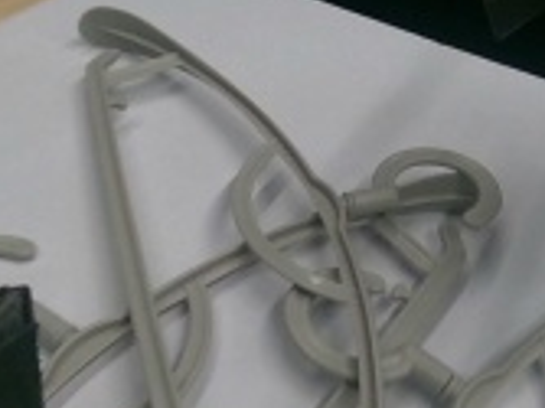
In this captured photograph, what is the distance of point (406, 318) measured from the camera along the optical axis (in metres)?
0.316

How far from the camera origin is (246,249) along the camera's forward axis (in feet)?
1.117

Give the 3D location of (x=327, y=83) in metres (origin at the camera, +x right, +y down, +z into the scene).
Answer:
(0.037, -0.079, 0.472)

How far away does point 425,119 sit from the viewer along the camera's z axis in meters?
0.452

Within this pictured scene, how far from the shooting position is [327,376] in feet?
0.961

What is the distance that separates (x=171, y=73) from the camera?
462mm

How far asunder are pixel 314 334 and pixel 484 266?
4.33 inches

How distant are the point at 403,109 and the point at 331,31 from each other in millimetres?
103

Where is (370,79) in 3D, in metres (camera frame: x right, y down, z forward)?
(0.067, -0.082, 0.480)

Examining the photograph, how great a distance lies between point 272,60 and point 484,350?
256 mm

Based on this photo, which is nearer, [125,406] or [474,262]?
[125,406]

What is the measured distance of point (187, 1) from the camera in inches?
21.15

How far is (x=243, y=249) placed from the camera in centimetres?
34.0

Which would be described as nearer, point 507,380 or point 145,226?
point 507,380

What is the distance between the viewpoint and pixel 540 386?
301 mm

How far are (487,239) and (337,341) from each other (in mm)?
116

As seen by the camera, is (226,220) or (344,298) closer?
(344,298)
